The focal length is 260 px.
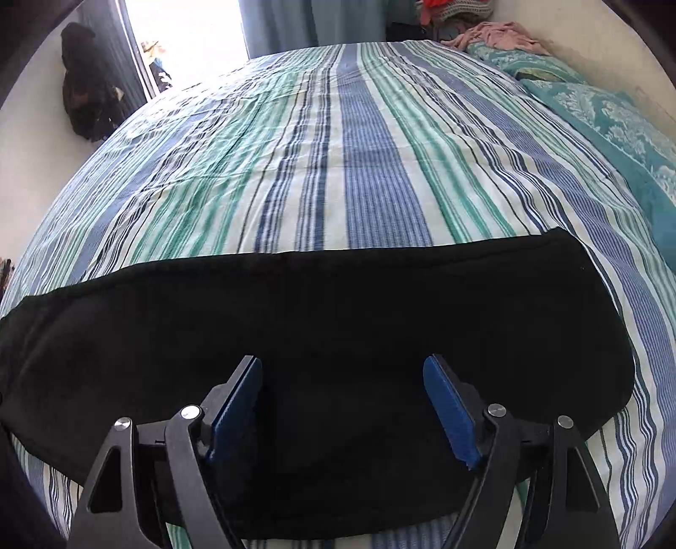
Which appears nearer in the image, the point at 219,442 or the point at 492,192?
the point at 219,442

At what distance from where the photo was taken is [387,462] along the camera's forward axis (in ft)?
0.298

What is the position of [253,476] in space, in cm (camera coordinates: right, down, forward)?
(-4.0, 8.4, 9.0)

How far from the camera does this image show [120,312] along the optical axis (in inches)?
5.39

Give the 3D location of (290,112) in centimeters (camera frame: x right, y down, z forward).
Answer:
(-7.0, -24.4, 29.1)

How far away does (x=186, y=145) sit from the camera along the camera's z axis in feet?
0.925

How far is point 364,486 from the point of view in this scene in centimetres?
8.6

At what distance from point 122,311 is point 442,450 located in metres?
0.213

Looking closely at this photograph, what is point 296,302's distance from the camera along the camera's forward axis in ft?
0.433

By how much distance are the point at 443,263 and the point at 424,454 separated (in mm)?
98

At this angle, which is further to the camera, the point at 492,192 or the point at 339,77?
the point at 339,77

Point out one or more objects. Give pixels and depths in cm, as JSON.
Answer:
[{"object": "striped bed", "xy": [363, 169], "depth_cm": 19.5}, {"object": "long black cloth pants", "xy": [321, 304], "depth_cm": 13.0}]

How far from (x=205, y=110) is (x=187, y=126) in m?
0.089

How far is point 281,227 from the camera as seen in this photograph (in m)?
0.164

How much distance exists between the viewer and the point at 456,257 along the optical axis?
13.6cm

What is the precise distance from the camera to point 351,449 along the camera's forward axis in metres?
0.096

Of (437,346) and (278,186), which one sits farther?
(278,186)
